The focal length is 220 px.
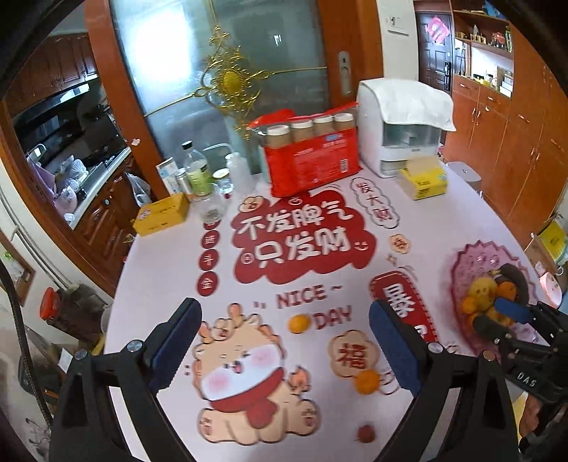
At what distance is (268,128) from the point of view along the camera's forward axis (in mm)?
472

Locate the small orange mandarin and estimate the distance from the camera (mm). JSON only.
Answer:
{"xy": [299, 323], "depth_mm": 342}

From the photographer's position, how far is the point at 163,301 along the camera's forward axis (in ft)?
1.424

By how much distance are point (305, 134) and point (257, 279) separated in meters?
0.369

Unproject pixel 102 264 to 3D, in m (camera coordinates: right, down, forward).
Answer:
(-1.176, 0.153, 1.056)

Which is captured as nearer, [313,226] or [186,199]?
[313,226]

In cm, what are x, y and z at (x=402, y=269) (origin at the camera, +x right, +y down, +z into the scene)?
(24.5, 5.8, 39.7)

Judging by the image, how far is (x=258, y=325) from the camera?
374 millimetres

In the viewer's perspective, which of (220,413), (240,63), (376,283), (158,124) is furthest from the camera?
(158,124)

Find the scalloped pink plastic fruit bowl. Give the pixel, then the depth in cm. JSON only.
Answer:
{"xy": [461, 262], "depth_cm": 31.4}

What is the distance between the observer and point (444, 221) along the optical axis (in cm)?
45.5

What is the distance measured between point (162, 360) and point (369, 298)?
374mm

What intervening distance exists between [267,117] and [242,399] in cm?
59.8

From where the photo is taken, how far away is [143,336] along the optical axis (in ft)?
1.244

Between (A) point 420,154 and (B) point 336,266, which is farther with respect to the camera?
(A) point 420,154

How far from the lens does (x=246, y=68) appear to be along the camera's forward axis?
48.5cm

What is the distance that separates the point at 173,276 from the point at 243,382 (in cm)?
30.4

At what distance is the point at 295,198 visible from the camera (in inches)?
23.41

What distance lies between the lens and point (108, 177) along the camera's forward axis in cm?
121.7
